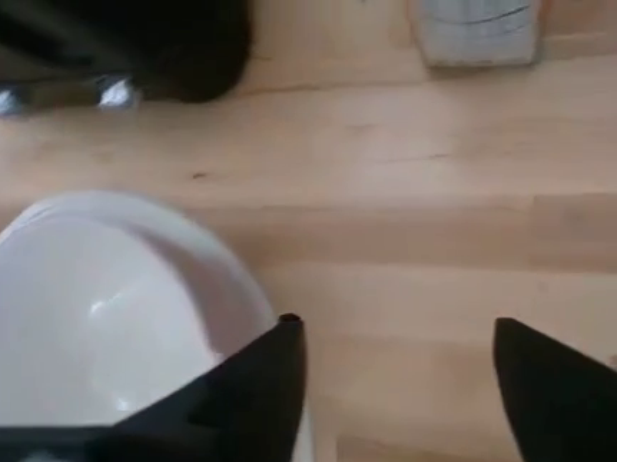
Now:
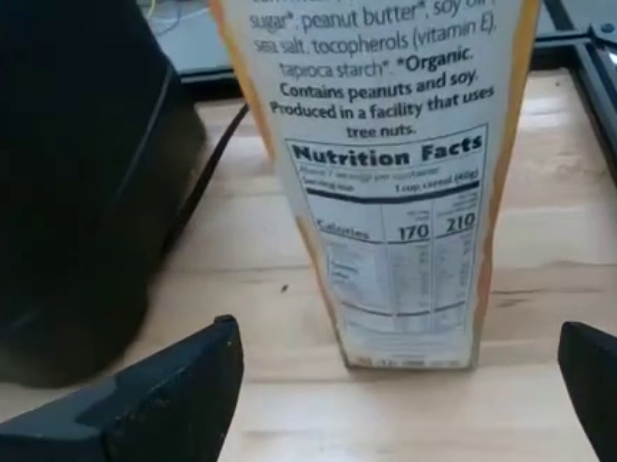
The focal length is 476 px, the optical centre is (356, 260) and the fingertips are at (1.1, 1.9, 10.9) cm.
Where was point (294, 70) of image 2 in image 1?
out of view
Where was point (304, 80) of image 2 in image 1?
out of view
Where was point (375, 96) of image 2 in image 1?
out of view
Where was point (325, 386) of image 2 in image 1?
[408, 87]
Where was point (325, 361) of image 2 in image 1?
[408, 65]
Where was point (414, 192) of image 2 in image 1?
out of view
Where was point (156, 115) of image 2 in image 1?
out of view
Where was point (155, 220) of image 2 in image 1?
out of view
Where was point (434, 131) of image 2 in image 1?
out of view
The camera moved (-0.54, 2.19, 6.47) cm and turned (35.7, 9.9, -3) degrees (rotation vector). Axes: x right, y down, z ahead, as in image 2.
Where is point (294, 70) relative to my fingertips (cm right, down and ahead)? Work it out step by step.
Same point in image 1: out of view, so can't triangulate
Depth by eye ≈ 12.9 cm
Right of the camera = (x − centre x) × depth / focal length = (294 − 356) × 12.9 / 476 = -1.7 cm
Down from the camera = (y − centre y) × depth / focal length = (70 − 260) × 12.9 / 476 = -5.1 cm
From the fingertips = (right, down, depth) − fingertips = (-1.7, -5.1, 12.9) − (1.1, 1.9, 10.9) = (-2.8, -7.0, 2.0) cm
Would closing now pinch that exact spot? no
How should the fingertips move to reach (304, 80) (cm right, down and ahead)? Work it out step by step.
Same point in image 1: out of view, so can't triangulate
Depth by eye ≈ 13.0 cm
Right of the camera = (x − centre x) × depth / focal length = (304 − 356) × 13.0 / 476 = -1.4 cm
Down from the camera = (y − centre y) × depth / focal length = (80 − 260) × 13.0 / 476 = -4.9 cm
From the fingertips = (right, down, depth) − fingertips = (-1.4, -4.9, 13.0) − (1.1, 1.9, 10.9) = (-2.5, -6.8, 2.1) cm
Would closing now pinch that exact spot? no
